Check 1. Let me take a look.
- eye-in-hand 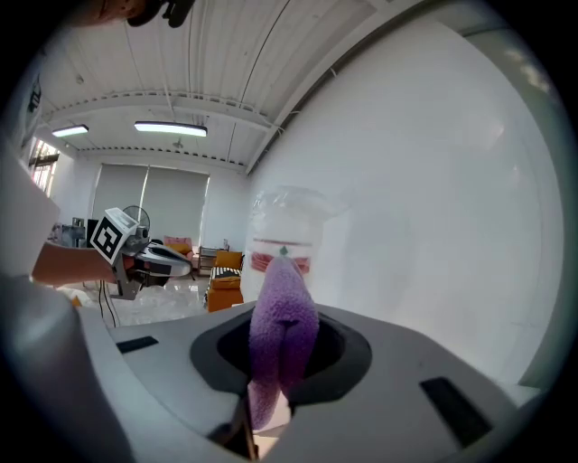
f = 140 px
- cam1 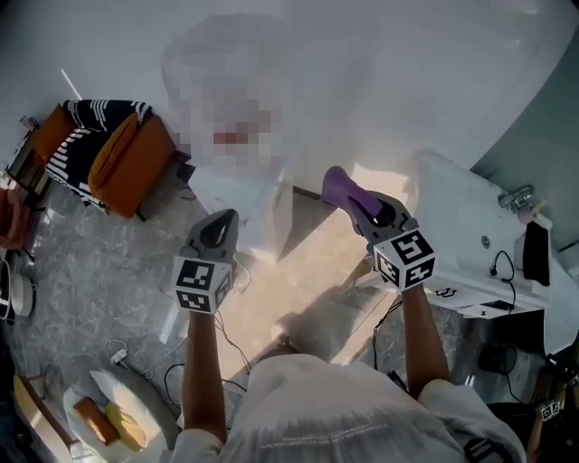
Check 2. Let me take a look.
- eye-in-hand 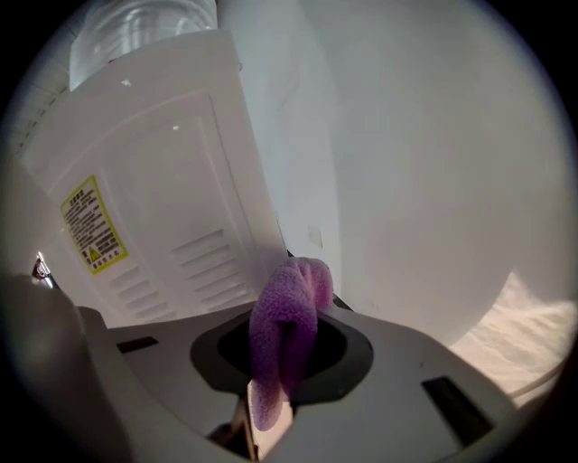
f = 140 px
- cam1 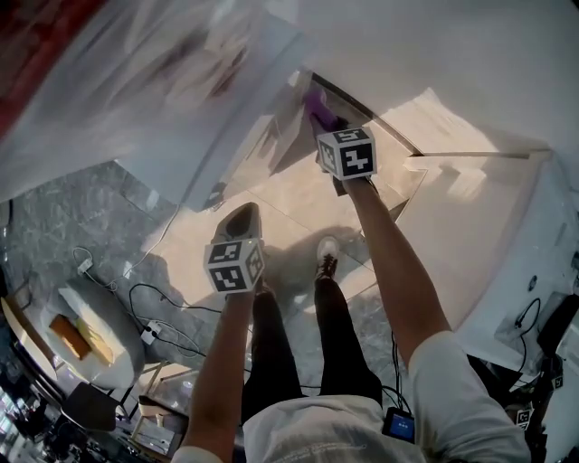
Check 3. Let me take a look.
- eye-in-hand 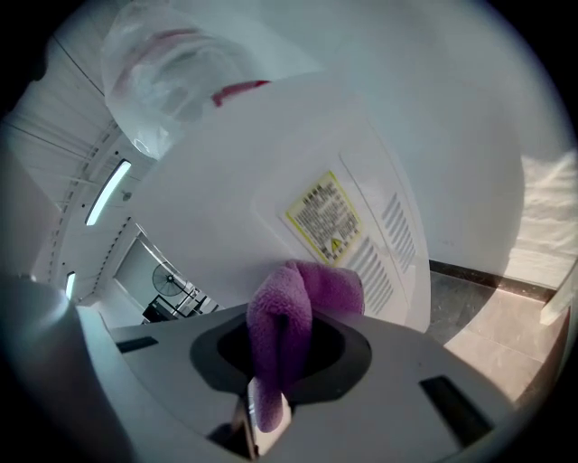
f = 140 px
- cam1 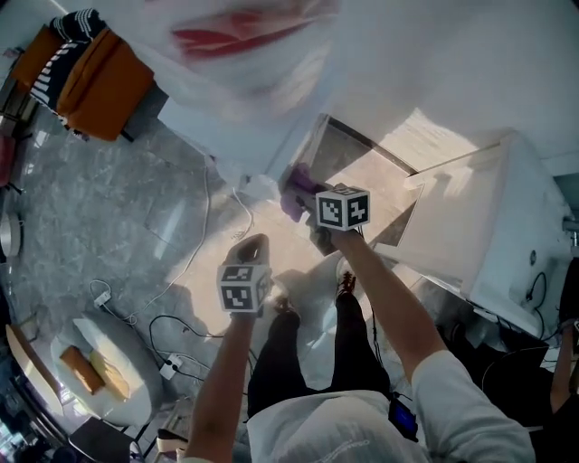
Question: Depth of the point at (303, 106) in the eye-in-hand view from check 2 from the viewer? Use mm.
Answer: Maybe 326 mm.

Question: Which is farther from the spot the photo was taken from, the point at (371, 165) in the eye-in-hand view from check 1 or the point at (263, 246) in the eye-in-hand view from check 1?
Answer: The point at (371, 165) in the eye-in-hand view from check 1 lies farther out.

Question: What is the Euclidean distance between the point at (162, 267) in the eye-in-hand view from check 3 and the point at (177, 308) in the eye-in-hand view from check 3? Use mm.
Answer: Roughly 1375 mm.

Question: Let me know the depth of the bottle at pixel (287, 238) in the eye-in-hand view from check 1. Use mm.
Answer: I'd say 395 mm.

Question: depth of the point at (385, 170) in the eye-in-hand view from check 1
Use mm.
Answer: 521 mm, roughly.

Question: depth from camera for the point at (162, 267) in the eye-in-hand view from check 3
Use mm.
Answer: Looks like 2342 mm.

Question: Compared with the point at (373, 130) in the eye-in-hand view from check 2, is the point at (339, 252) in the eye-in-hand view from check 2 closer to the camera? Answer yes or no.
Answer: No

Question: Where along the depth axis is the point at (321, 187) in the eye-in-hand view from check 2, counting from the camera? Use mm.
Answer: It's about 426 mm away.

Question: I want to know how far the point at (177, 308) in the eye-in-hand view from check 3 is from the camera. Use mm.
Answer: About 2784 mm.

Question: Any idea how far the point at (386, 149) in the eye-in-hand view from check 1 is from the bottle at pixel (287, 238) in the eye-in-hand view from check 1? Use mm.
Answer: About 641 mm apart.

